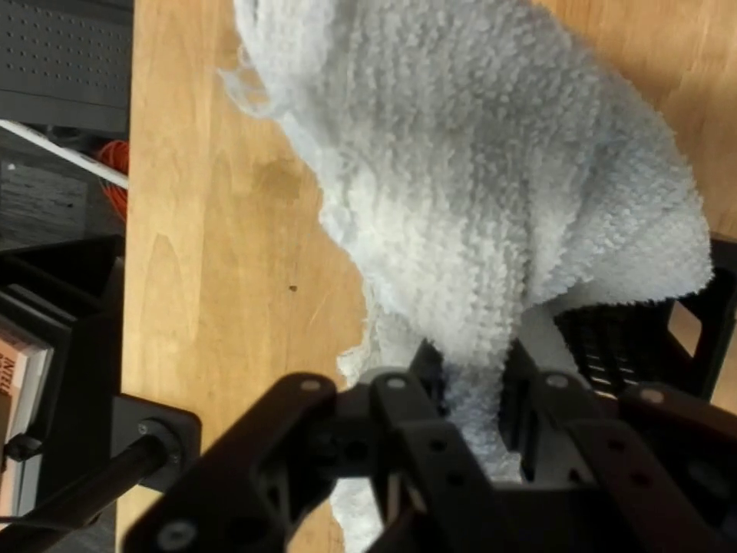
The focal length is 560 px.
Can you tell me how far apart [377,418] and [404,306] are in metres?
0.042

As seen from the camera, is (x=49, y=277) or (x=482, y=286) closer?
(x=482, y=286)

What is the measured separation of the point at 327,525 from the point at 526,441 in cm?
36.1

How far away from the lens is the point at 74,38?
3.412 feet

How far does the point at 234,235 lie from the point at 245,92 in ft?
0.344

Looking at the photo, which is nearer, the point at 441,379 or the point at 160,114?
the point at 441,379

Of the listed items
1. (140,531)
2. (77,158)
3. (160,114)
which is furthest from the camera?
(77,158)

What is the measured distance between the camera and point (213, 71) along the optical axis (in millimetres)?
412

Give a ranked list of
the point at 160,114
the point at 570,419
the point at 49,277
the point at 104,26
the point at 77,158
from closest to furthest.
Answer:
1. the point at 570,419
2. the point at 160,114
3. the point at 104,26
4. the point at 49,277
5. the point at 77,158

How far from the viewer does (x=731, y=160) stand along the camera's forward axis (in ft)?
1.075

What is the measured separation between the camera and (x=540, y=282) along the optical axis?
151 millimetres

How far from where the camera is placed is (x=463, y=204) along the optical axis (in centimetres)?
14.4

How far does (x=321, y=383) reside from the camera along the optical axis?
4.86 inches

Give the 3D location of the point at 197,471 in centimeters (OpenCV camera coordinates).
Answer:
(-2.9, 3.4, 9.6)

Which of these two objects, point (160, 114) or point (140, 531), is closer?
point (140, 531)

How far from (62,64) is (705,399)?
3.801 ft

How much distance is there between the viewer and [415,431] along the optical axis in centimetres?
10.1

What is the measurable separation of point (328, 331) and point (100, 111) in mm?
985

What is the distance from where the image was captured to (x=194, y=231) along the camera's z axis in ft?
1.437

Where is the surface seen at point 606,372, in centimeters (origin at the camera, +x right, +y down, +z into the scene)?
(11.7, 4.7, 27.9)

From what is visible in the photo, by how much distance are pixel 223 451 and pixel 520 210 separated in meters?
0.092

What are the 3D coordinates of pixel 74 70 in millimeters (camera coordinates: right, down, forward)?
(-560, -392, 1067)

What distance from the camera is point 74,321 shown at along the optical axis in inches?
40.73
